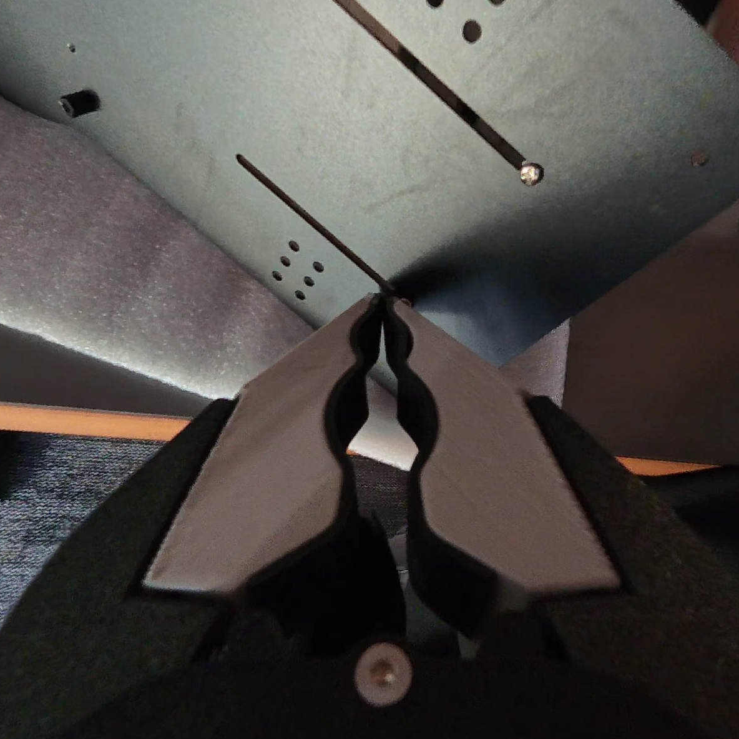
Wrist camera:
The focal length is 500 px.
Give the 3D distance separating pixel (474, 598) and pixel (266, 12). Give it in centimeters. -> 13.4 centimeters
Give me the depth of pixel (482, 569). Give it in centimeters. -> 6.7 centimeters
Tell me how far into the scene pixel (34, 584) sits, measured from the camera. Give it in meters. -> 0.066 meters
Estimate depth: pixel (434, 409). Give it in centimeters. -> 9.4 centimeters
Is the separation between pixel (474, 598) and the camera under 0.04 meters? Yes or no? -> no
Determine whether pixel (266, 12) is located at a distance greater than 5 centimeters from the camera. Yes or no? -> yes
